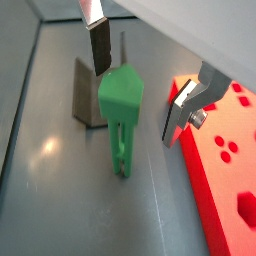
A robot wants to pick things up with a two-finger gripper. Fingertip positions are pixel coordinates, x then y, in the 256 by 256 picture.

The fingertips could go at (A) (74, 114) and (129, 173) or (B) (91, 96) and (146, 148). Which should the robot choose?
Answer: B

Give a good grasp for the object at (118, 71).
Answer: [[92, 107], [150, 107]]

